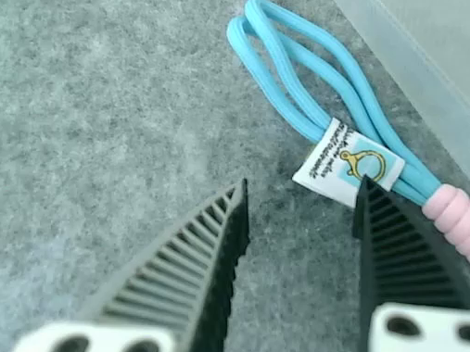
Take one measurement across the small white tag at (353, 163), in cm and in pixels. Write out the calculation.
Physical size ≈ 2.5 cm
Opposite edges: (333, 198), (368, 138)
Size in pixels = √((368 − 333)² + (198 − 138)²) = 69 px
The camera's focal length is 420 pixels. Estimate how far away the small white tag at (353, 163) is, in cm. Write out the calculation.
Distance = focal length × physical size / size in pixels = 420 × 2.5 / 69 = 15.2 cm
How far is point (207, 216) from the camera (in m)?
0.112
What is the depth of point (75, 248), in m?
0.151
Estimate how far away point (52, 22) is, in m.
0.179
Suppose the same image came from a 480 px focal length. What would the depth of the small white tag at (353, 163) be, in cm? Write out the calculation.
Distance = focal length × physical size / size in pixels = 480 × 2.5 / 69 = 17.4 cm
